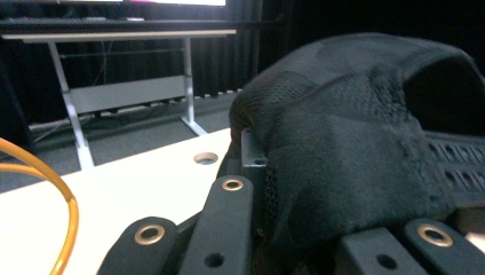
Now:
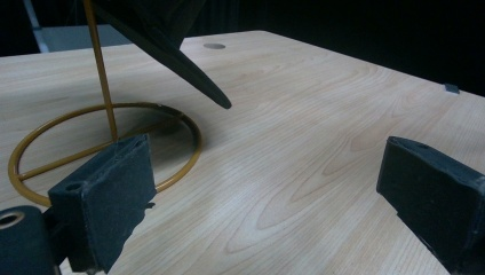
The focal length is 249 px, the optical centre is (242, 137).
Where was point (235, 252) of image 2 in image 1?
out of view
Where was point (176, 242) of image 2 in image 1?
out of view
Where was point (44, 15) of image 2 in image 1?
[75, 77]
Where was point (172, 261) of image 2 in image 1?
out of view
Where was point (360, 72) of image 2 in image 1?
hidden
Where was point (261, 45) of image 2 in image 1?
hidden
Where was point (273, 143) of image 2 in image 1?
out of view
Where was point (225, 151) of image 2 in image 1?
out of view
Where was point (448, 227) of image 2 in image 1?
on the gripper
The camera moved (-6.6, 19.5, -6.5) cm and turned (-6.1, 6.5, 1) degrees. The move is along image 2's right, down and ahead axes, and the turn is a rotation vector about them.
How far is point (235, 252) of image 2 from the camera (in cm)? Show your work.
Match in image 1: out of view, so can't triangulate
Depth by eye ≈ 15.7 cm
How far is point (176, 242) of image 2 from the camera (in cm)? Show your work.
Match in image 1: out of view, so can't triangulate
Depth by eye ≈ 16.0 cm
